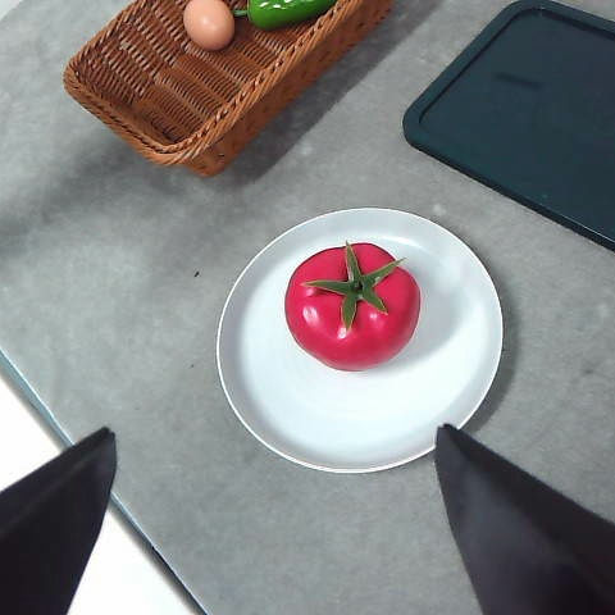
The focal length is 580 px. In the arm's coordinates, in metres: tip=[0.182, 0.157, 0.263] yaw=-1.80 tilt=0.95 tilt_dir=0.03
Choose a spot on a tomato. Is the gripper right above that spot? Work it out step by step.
Tomato: pixel (351, 319)
Going straight down, the gripper lands at: (415, 573)
Offset right in the image ≈ -0.013 m
Offset up in the image ≈ 0.124 m
Image right, in the arm's axes = (cos(yaw), sin(yaw)) = (cos(-1.80), sin(-1.80)) = (-0.227, -0.974)
Image up, in the arm's axes = (-sin(yaw), cos(yaw)) = (0.974, -0.227)
Move = offset right * image right + offset up * image up = -0.013 * (-0.227, -0.974) + 0.124 * (0.974, -0.227) = (0.124, -0.015) m
Target = tip + move = (0.182, 0.157) + (0.124, -0.015) = (0.306, 0.142) m
Distance to move = sqrt(0.124^2 + (-0.015)^2) = 0.125 m
Lined up (within 0.02 m)? 0.125 >= 0.02, so no
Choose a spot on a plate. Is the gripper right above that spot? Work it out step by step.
Plate: pixel (329, 419)
Going straight down, the gripper lands at: (415, 573)
Offset right in the image ≈ -0.042 m
Offset up in the image ≈ 0.089 m
Image right, in the arm's axes = (cos(yaw), sin(yaw)) = (cos(-1.80), sin(-1.80)) = (-0.227, -0.974)
Image up, in the arm's axes = (-sin(yaw), cos(yaw)) = (0.974, -0.227)
Move = offset right * image right + offset up * image up = -0.042 * (-0.227, -0.974) + 0.089 * (0.974, -0.227) = (0.096, 0.021) m
Target = tip + move = (0.182, 0.157) + (0.096, 0.021) = (0.278, 0.178) m
Distance to move = sqrt(0.096^2 + 0.021^2) = 0.098 m
Lined up (within 0.02 m)? 0.098 >= 0.02, so no
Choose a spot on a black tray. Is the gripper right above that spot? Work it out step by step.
Black tray: pixel (554, 108)
Going straight down, the gripper lands at: (415, 573)
Offset right in the image ≈ 0.134 m
Offset up in the image ≈ 0.299 m
Image right, in the arm's axes = (cos(yaw), sin(yaw)) = (cos(-1.80), sin(-1.80)) = (-0.227, -0.974)
Image up, in the arm's axes = (-sin(yaw), cos(yaw)) = (0.974, -0.227)
Move = offset right * image right + offset up * image up = 0.134 * (-0.227, -0.974) + 0.299 * (0.974, -0.227) = (0.261, -0.198) m
Target = tip + move = (0.182, 0.157) + (0.261, -0.198) = (0.443, -0.041) m
Distance to move = sqrt(0.261^2 + (-0.198)^2) = 0.328 m
Lined up (within 0.02 m)? 0.328 >= 0.02, so no
